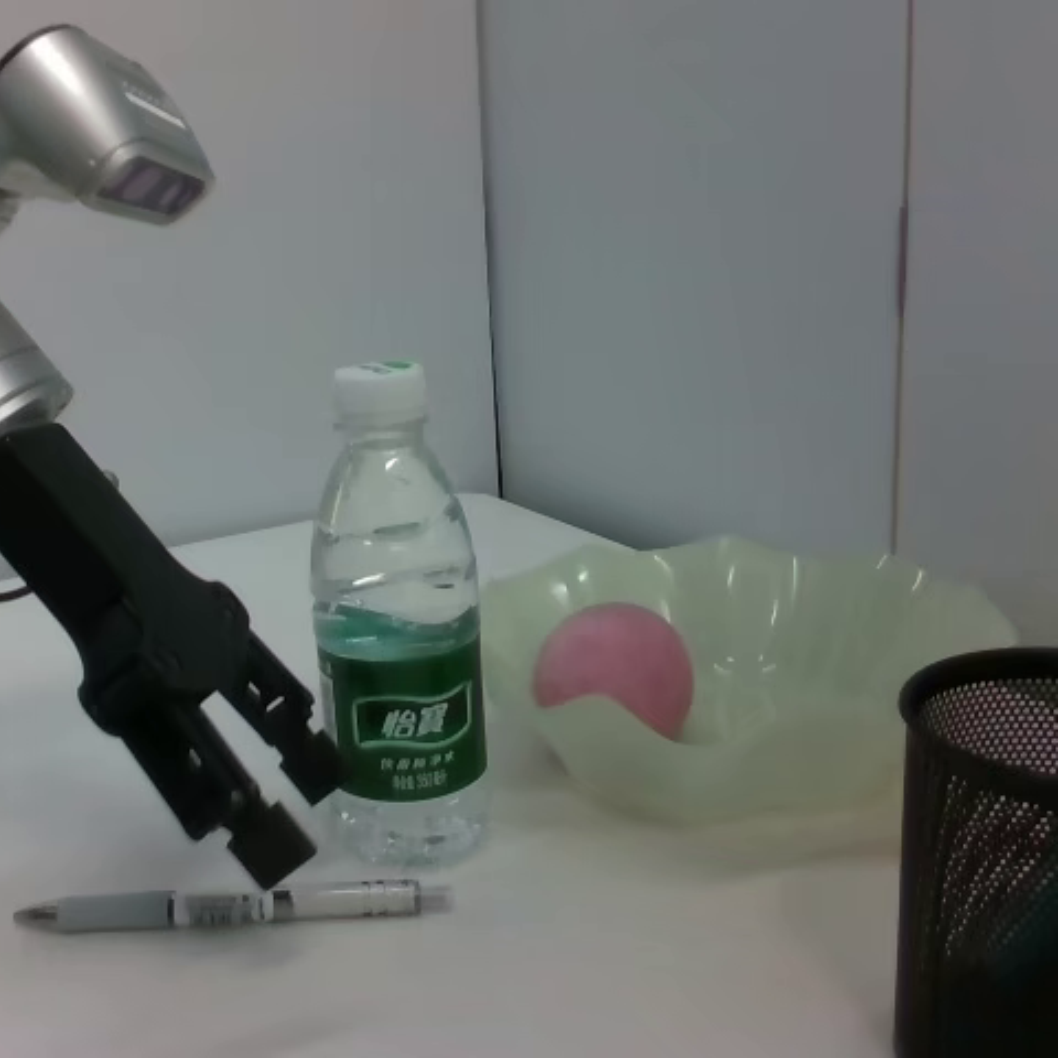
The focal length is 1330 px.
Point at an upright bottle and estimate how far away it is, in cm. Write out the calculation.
Position in the image: (397, 640)
Endpoints: (387, 364), (407, 867)
Span in pixels = √((407 − 387)² + (867 − 364)²) = 503 px
Physical span ≈ 18.1 cm
Depth = focal length × physical span / span in pixels = 1330 × 18.1 / 503 = 47.9 cm
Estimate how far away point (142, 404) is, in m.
0.909
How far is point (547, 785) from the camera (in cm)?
54.1
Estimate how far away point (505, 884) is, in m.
0.470
